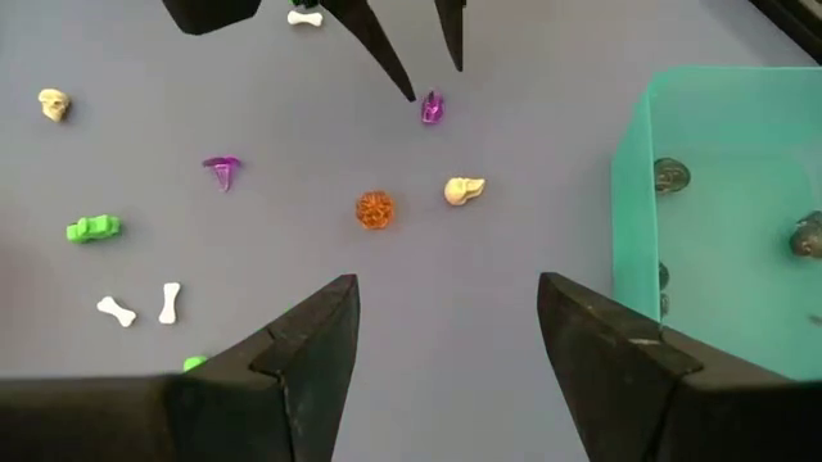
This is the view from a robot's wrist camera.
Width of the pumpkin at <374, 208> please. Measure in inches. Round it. 1 inch
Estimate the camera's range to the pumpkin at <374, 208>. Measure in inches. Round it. 10 inches
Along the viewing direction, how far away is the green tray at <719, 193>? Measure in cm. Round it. 24 centimetres
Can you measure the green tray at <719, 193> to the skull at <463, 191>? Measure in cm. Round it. 15 centimetres
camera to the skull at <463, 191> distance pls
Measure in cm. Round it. 25 centimetres
